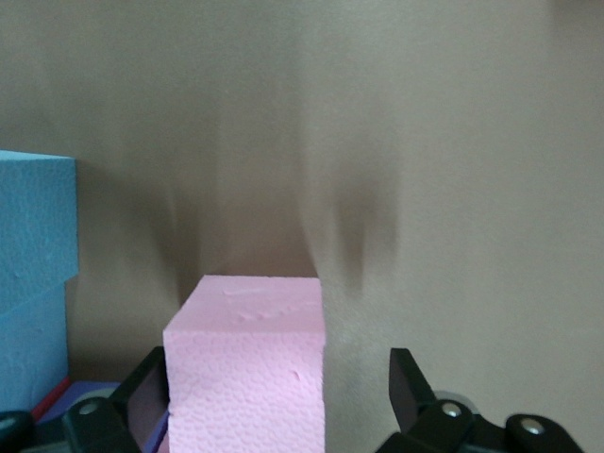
Is it a move to the right to line the TCP up with the blue block at (33, 255)? No.
Could you estimate how far the blue block at (33, 255) is from the camera? Roughly 15.0 cm from the viewpoint.
In the image seen by the wrist camera, must the arm shift upward or downward to aim at the blue block at (33, 255)? Shift up, then it points at the blue block at (33, 255).
